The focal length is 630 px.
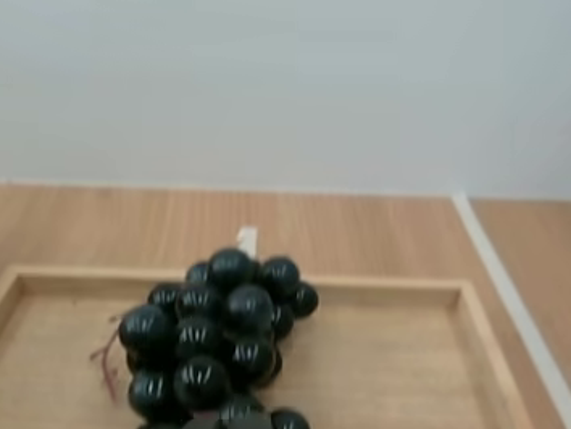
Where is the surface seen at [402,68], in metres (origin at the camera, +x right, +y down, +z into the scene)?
(0.082, -0.102, 0.448)

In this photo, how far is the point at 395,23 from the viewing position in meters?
0.433

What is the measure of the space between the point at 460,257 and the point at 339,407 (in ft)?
0.575

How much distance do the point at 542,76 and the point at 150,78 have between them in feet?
0.914

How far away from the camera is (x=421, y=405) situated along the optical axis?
11.29 inches

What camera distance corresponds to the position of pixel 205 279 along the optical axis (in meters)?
0.295

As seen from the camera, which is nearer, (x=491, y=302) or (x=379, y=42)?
(x=491, y=302)

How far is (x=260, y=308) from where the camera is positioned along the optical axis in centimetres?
26.0

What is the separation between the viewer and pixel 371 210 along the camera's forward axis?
1.552 ft

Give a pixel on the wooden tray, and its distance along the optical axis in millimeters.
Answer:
[23, 424], 268 millimeters

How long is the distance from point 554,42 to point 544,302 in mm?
187

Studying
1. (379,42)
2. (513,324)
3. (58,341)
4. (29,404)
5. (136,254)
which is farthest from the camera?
(379,42)

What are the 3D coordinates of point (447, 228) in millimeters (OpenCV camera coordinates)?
(118, 10, 452)

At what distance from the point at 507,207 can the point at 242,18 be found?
0.799 feet

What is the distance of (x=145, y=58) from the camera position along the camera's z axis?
0.444 m

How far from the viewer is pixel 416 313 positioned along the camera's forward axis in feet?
1.141

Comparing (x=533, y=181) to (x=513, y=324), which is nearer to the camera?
(x=513, y=324)

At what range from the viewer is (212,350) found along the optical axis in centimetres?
24.5
